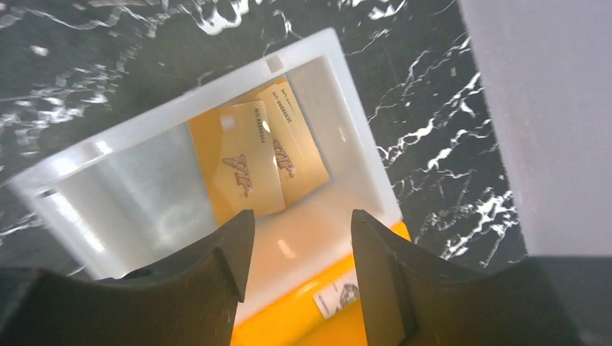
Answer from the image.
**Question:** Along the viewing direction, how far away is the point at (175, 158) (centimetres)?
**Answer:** 21.4 cm

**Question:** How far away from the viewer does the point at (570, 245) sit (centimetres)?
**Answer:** 32.2 cm

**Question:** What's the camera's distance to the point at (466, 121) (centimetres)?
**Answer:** 29.7 cm

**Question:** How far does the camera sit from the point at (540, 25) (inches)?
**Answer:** 8.9 in

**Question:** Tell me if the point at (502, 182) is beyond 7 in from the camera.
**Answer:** yes

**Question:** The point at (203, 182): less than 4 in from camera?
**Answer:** no

